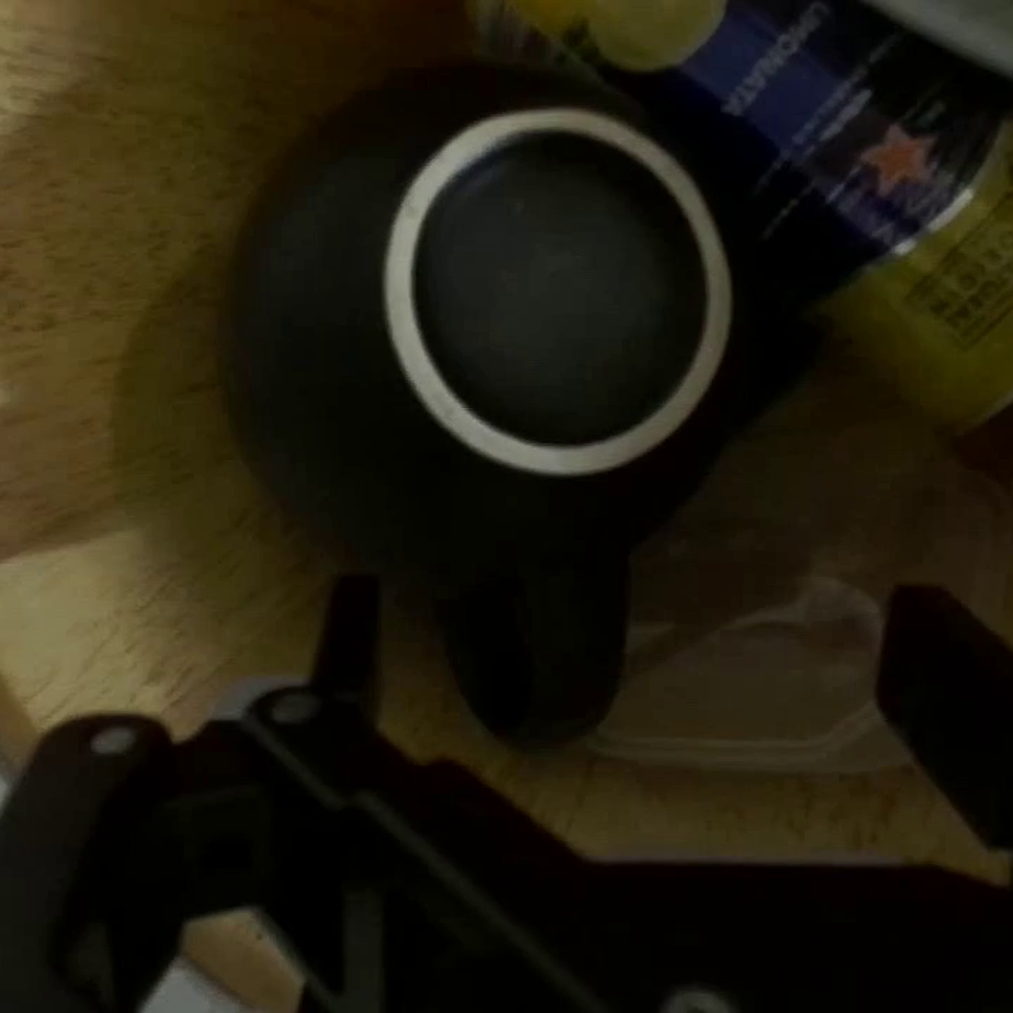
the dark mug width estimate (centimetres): 9.0
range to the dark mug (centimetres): 17.3
